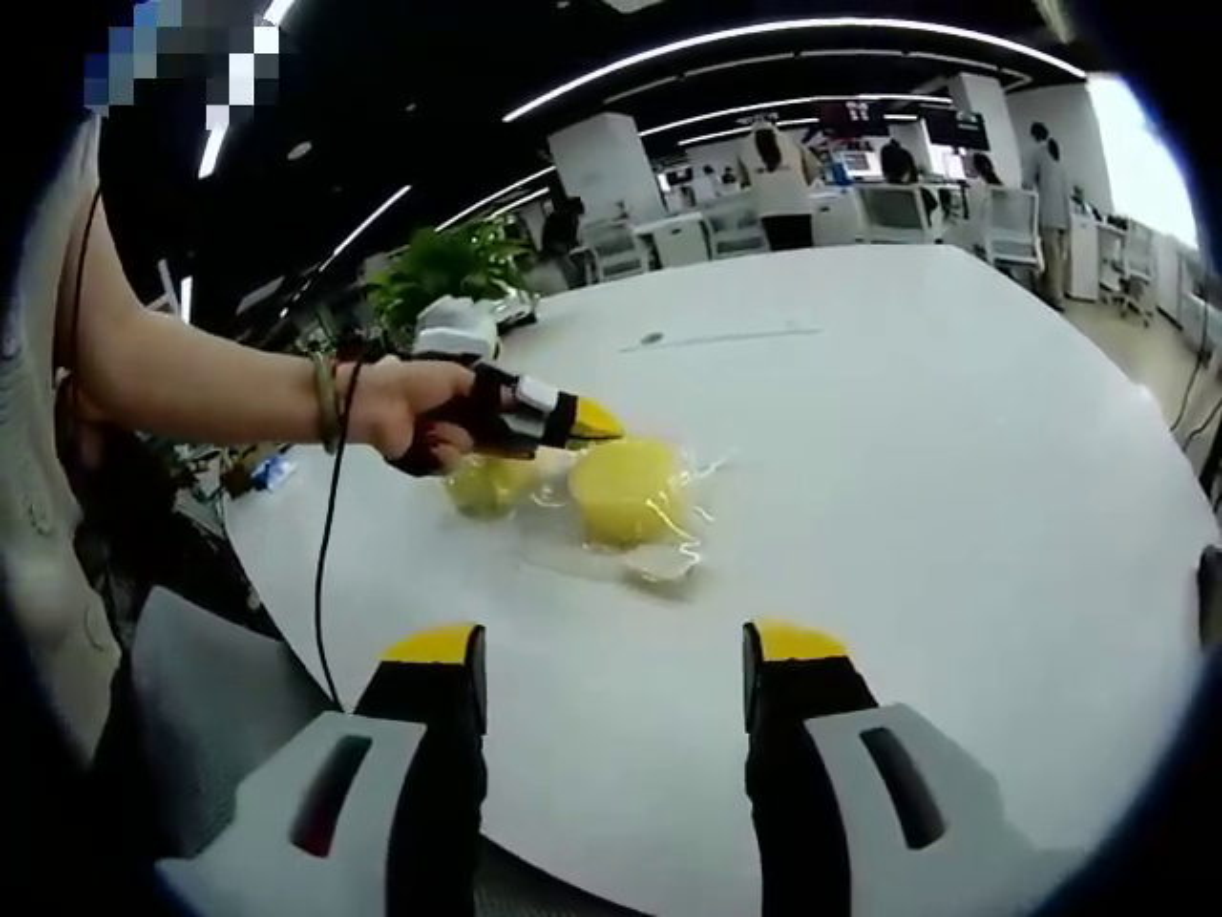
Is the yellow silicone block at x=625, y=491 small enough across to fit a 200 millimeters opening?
Yes

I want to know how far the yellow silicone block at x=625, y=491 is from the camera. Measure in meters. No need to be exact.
0.27

